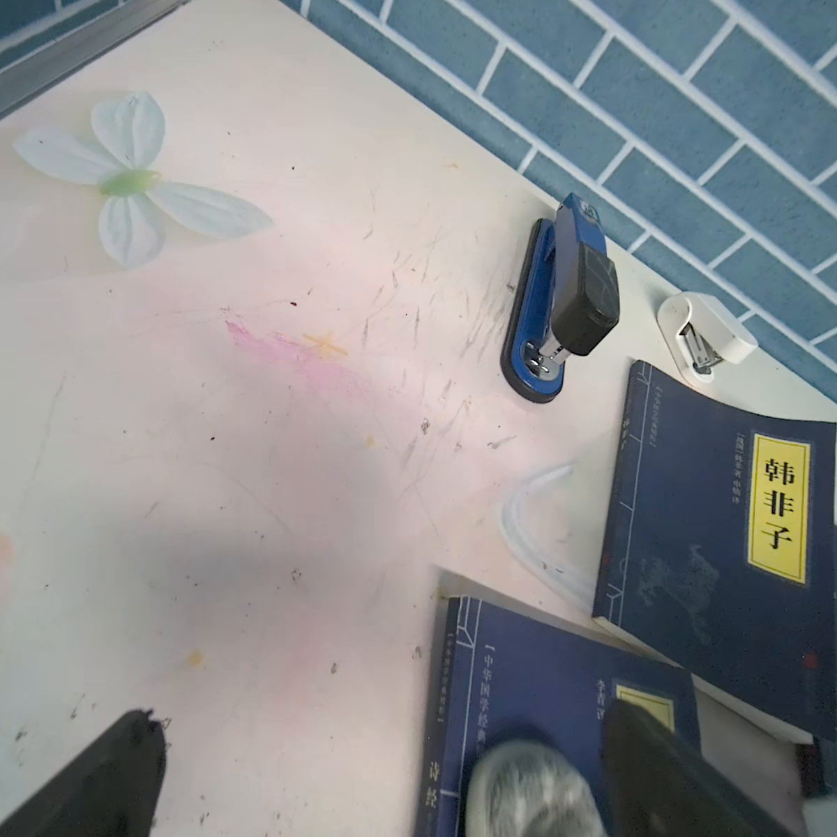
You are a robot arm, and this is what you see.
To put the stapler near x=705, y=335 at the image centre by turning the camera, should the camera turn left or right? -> right
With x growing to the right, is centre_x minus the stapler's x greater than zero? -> no
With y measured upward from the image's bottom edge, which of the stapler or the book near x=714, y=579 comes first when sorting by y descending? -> the stapler
